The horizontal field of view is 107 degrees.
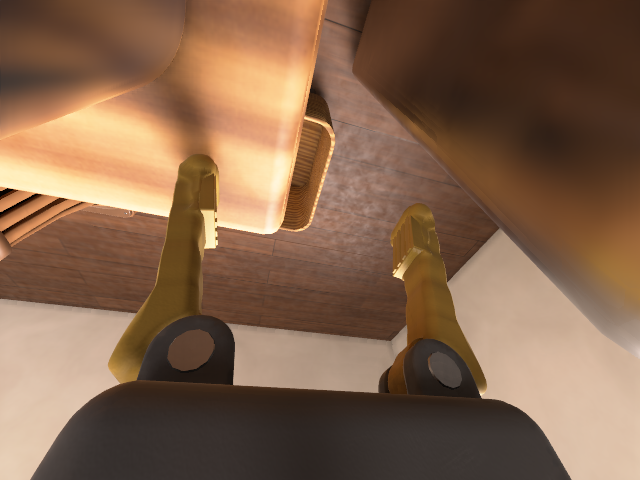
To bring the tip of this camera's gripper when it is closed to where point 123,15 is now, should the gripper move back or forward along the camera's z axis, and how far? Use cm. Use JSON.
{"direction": "back", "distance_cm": 7.7}

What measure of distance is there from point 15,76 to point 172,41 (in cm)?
6.1

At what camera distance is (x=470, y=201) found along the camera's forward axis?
115.1cm

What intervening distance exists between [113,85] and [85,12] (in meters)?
0.03

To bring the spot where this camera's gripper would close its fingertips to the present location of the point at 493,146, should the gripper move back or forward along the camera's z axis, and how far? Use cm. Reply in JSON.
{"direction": "forward", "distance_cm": 4.0}

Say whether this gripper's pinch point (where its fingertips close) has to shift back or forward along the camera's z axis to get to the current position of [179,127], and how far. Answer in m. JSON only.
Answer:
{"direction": "back", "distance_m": 0.021}

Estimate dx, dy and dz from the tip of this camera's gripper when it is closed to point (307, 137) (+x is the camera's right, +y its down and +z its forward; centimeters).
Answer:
(-4.6, -38.0, 79.2)

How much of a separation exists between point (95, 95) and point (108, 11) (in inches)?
0.90

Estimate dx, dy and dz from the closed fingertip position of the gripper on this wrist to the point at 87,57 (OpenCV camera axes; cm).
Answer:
(-4.8, -1.9, -8.2)

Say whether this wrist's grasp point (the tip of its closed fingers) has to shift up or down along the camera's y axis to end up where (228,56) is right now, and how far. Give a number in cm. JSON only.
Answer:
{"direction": "up", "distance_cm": 5.3}

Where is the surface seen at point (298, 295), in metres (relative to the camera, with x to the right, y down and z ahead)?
(-0.147, 0.380, 1.618)

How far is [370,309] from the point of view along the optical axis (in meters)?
1.75

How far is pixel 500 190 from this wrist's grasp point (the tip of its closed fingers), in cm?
13.1

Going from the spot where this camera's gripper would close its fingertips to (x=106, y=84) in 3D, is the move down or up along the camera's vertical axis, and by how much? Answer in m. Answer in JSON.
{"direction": "up", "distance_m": 0.021}

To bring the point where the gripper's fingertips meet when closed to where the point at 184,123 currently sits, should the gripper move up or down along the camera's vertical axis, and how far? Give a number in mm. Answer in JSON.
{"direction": "up", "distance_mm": 34}

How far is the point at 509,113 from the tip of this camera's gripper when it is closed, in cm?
15.5

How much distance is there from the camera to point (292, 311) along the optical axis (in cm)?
174.6

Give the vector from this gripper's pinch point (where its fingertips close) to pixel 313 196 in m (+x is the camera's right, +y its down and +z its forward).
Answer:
(-0.019, -0.126, 0.667)

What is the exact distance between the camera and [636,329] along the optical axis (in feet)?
0.32

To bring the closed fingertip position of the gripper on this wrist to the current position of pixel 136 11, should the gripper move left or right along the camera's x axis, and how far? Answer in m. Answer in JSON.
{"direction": "left", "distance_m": 0.044}
